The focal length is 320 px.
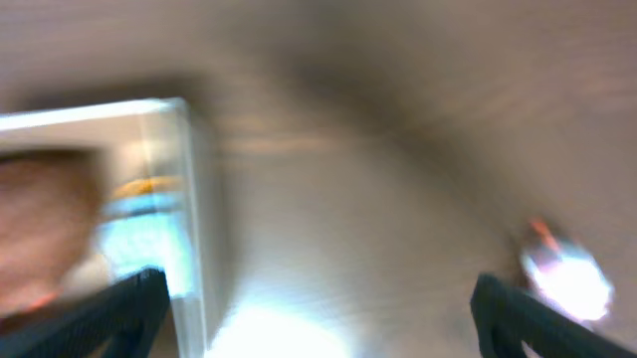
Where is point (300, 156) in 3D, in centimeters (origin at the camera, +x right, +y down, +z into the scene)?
(-1.5, -2.1, 32.4)

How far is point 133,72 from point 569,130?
18.23 inches

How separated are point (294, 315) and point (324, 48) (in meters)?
0.271

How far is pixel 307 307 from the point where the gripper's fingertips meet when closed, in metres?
0.236

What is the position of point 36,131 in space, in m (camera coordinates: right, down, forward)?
(-0.193, -0.032, 0.221)

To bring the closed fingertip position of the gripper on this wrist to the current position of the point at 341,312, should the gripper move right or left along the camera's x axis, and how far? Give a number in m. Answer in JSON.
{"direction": "right", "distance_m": 0.026}

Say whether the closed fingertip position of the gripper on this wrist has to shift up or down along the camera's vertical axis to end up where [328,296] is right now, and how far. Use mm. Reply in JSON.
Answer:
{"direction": "down", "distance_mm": 82}

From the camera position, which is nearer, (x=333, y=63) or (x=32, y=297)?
(x=32, y=297)

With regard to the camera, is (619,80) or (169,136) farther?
(619,80)

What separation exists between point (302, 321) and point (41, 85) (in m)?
0.341

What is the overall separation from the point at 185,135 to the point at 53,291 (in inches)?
6.54

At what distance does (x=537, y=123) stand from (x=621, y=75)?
0.388 feet

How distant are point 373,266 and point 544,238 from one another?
0.611 ft

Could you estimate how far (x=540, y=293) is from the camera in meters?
0.323

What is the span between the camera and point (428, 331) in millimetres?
319

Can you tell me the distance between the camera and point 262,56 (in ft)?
1.083

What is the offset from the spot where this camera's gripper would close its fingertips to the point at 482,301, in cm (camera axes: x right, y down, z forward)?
(4.6, 0.0, -0.6)

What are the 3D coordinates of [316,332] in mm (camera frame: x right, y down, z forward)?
(0, 150, 311)

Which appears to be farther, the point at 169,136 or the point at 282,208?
the point at 282,208

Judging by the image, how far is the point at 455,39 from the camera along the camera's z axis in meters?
0.349

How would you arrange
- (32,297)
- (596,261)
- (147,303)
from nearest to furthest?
(147,303)
(32,297)
(596,261)

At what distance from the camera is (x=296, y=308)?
31.1 centimetres

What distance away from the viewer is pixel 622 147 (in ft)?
1.158

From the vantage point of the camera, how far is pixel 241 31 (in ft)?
1.084

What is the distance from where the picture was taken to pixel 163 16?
0.325m

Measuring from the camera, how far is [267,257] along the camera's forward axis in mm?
313

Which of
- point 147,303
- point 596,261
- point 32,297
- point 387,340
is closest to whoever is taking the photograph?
point 147,303
